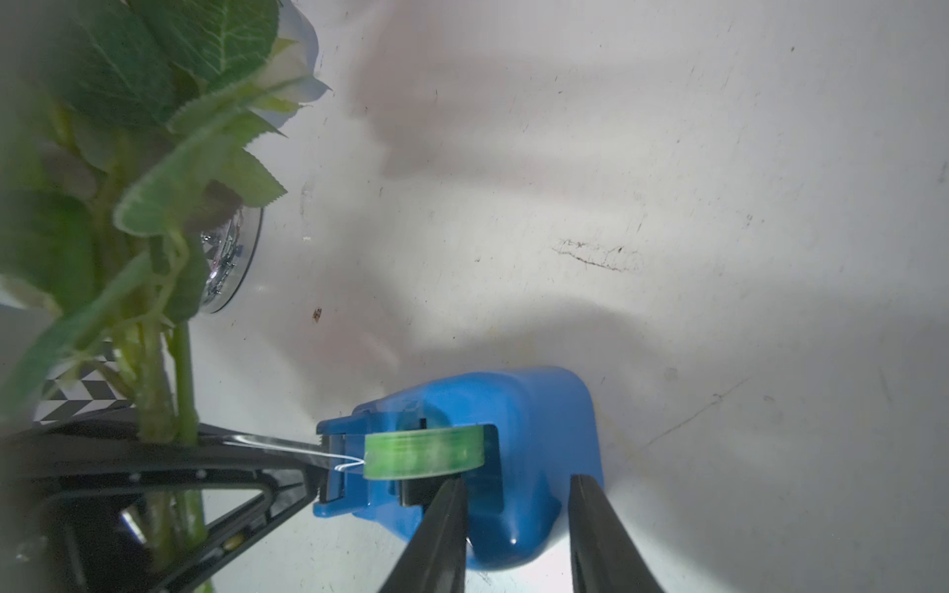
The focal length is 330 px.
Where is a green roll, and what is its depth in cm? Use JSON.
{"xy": [430, 451], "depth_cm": 8.9}
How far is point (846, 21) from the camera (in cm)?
11.0
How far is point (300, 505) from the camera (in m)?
0.124
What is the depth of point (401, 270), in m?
0.195
